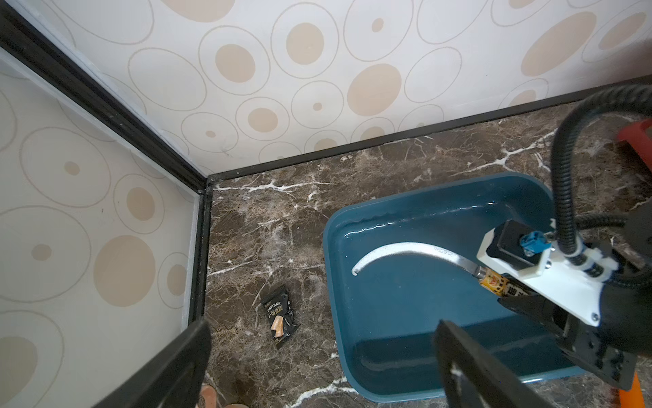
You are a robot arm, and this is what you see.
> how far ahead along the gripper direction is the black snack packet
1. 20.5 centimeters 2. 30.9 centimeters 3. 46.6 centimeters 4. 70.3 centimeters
1. 20.5 centimeters
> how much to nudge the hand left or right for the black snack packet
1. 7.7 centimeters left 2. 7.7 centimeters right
1. 7.7 centimeters left
